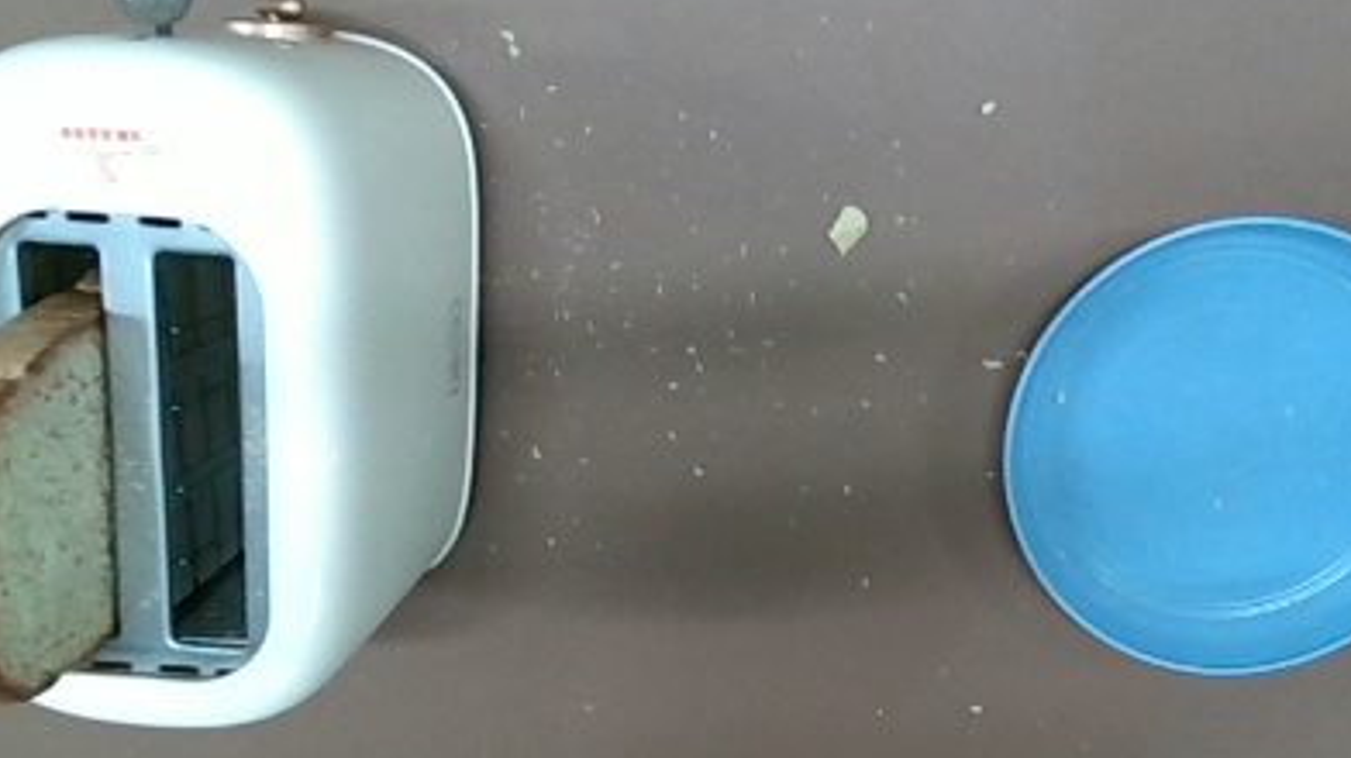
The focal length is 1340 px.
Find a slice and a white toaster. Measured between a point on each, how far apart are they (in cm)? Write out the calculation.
Slice: pixel (1, 466), depth ≈ 36.1 cm
White toaster: pixel (260, 184), depth ≈ 39.3 cm
Offset in the image plane ≈ 9.9 cm
Depth offset = 39.3 - 36.1 = 3.2 cm
Distance = √(offset in the image plane² + depth offset²) = √(9.9² + 3.2²) = 10.4 cm
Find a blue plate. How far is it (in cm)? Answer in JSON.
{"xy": [1242, 449], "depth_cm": 57.0}
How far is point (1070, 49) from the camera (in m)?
0.538
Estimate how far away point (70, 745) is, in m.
0.614
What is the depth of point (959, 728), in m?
0.607
